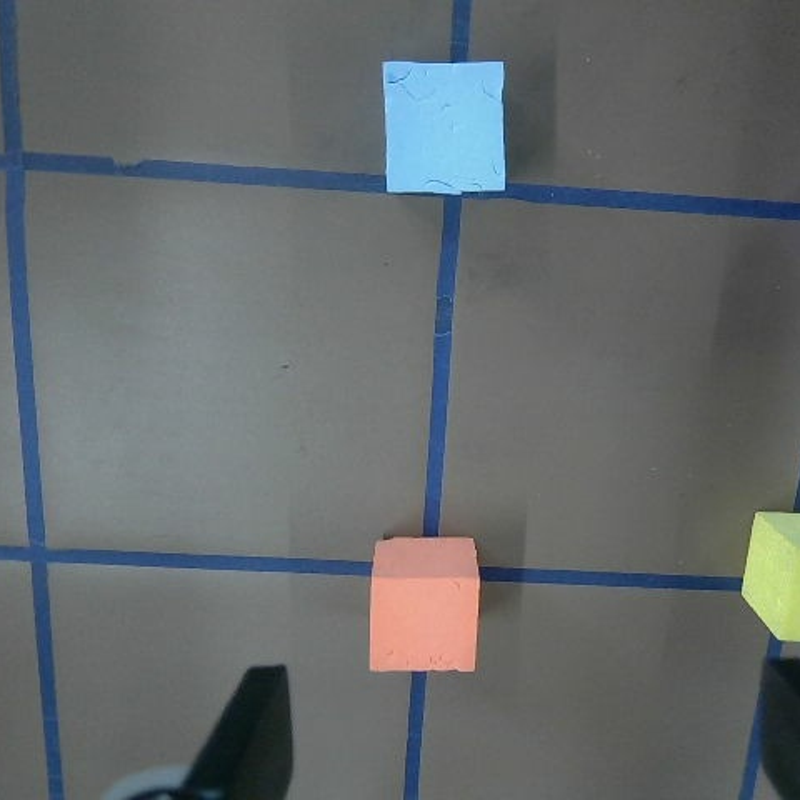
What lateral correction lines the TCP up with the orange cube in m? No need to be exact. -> Left 0.03 metres.
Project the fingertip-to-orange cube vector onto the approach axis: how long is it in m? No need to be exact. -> 0.27 metres.
